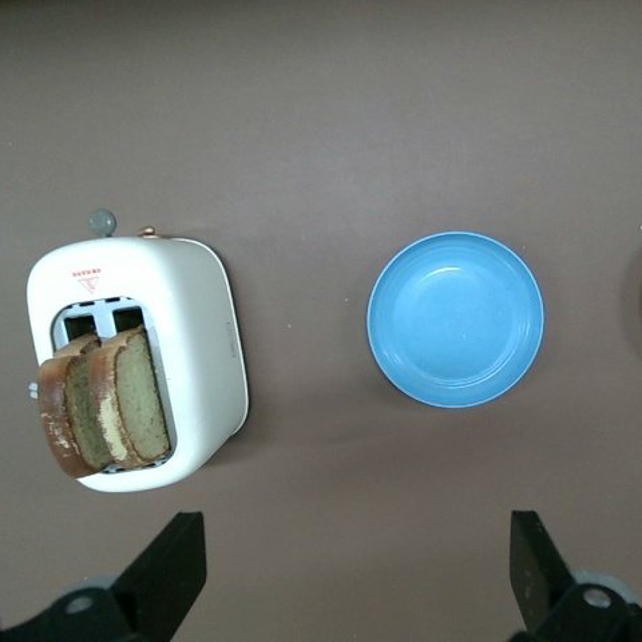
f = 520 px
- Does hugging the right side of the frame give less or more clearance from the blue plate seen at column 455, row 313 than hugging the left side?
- less
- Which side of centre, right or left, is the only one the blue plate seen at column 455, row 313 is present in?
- right
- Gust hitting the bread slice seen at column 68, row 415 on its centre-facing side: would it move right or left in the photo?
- left
